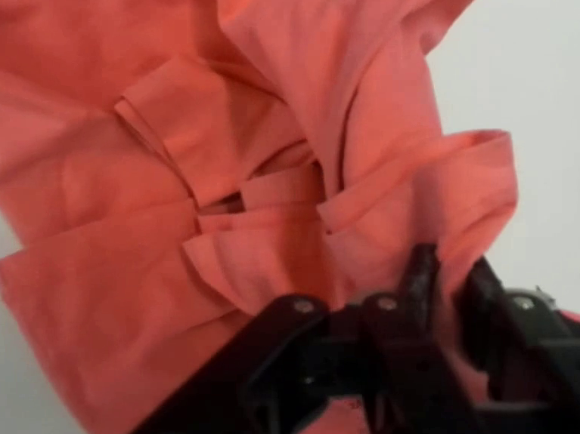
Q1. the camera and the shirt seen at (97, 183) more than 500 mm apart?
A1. Nope

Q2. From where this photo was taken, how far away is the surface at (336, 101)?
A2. 173 mm

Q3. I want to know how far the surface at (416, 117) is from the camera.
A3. 169 mm

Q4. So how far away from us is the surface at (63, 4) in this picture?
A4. 226 mm

